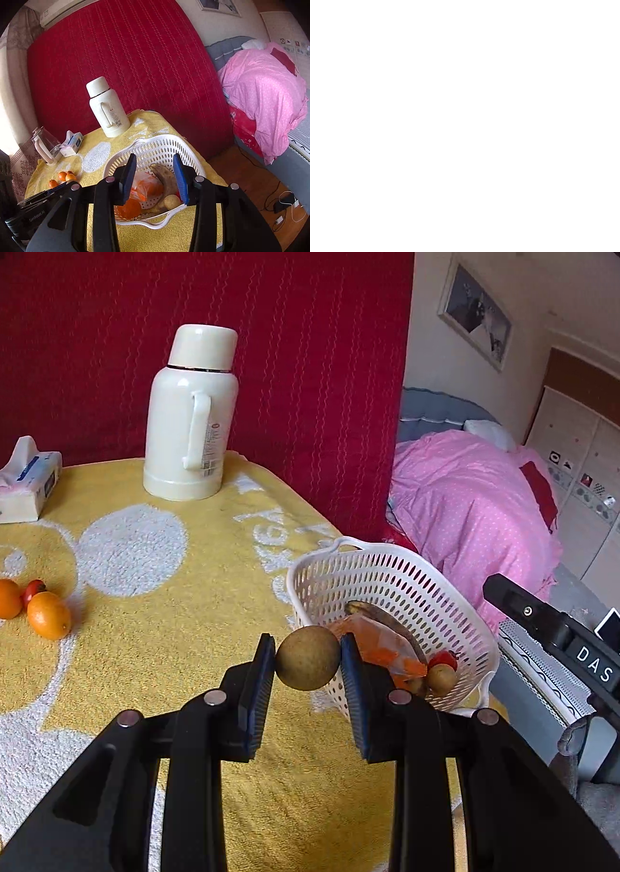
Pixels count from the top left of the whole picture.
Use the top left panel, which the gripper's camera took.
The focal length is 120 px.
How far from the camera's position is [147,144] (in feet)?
0.840

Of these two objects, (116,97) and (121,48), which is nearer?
(116,97)

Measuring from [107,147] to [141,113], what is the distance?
24.2cm

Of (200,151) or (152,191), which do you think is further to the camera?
(200,151)

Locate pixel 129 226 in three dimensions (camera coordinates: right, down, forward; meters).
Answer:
(-0.045, 0.184, 0.160)

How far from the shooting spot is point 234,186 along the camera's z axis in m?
0.067

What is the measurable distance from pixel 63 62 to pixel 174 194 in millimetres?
1190

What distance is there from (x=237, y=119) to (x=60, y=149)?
1.329 metres

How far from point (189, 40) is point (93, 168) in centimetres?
113.8

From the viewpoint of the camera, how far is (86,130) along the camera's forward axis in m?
0.865

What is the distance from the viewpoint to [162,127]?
1.419 feet

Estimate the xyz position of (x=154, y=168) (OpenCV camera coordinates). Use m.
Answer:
(0.002, 0.087, 0.238)

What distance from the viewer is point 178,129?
3.088ft

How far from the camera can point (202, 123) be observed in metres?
0.953

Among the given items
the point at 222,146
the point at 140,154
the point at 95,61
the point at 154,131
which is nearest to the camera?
the point at 140,154

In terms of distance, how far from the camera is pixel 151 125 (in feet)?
1.483

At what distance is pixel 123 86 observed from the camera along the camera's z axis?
0.839 m
